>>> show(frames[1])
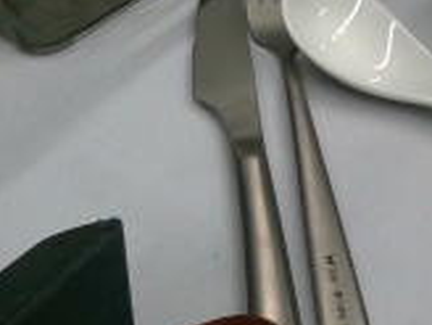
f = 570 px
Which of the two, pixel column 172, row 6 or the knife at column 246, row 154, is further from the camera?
pixel column 172, row 6
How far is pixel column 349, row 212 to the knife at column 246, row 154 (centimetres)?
3.6
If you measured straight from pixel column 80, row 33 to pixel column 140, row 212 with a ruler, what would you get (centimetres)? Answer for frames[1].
8.8
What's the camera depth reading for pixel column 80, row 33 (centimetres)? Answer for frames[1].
22.7
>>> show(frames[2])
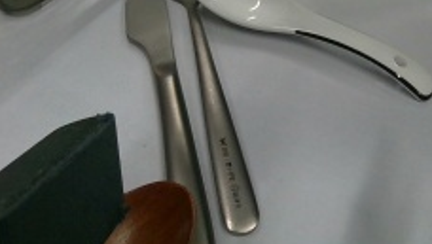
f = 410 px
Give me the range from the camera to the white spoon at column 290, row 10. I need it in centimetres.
20.2
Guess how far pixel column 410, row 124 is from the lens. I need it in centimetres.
17.0
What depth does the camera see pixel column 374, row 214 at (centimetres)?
14.6
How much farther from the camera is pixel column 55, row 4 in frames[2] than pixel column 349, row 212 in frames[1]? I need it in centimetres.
5.9
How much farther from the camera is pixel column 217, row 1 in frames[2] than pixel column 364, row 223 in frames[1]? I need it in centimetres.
4.0
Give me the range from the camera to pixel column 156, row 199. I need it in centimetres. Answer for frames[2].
13.2
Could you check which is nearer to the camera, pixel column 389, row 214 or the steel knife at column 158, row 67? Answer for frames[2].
pixel column 389, row 214
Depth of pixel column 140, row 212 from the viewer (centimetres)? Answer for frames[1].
17.0
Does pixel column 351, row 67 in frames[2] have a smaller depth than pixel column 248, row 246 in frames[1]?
No
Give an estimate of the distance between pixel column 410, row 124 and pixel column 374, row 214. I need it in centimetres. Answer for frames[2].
4.9
